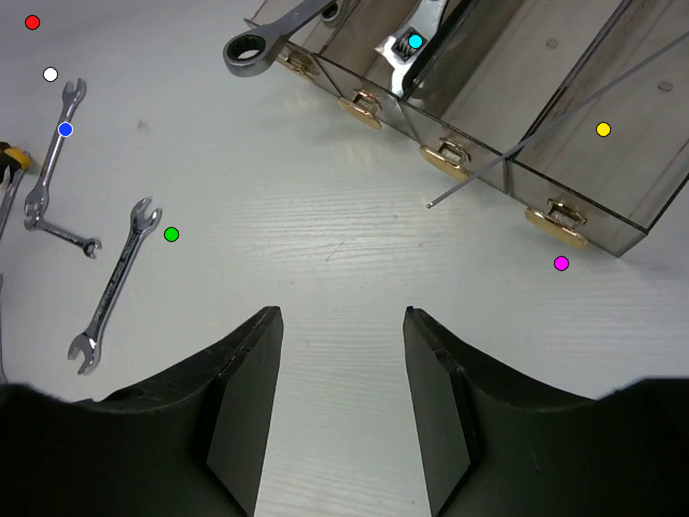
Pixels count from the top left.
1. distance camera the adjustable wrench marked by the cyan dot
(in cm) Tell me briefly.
Maybe 31.8 cm.
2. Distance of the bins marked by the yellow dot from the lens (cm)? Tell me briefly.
That's 27.9 cm.
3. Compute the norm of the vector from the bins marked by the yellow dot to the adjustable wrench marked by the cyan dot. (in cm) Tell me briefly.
The distance is about 14.7 cm.
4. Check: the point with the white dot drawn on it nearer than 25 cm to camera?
Nope
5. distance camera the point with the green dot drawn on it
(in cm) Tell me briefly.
Looks like 40.4 cm.
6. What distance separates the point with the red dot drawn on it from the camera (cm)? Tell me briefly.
That's 56.9 cm.
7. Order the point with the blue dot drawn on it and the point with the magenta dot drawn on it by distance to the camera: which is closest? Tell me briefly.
The point with the magenta dot drawn on it is nearer the lens.
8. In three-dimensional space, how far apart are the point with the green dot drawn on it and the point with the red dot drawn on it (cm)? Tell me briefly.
Approximately 42.6 cm.
